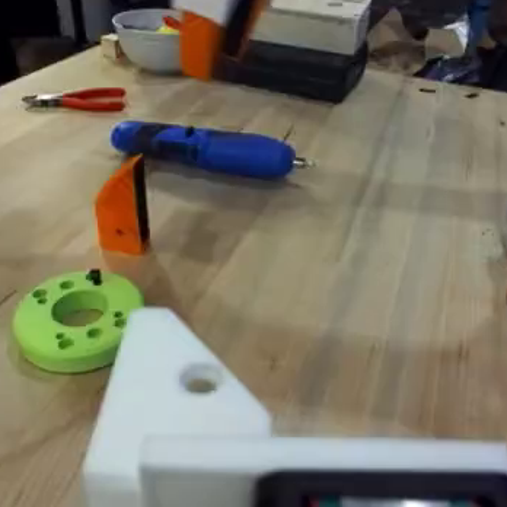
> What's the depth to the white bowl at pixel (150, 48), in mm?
794 mm
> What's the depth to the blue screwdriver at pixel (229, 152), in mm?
562 mm
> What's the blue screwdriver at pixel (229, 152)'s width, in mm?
42 mm
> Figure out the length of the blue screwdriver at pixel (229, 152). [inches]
8.8 in
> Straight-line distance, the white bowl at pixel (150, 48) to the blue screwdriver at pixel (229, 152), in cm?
33.4 cm
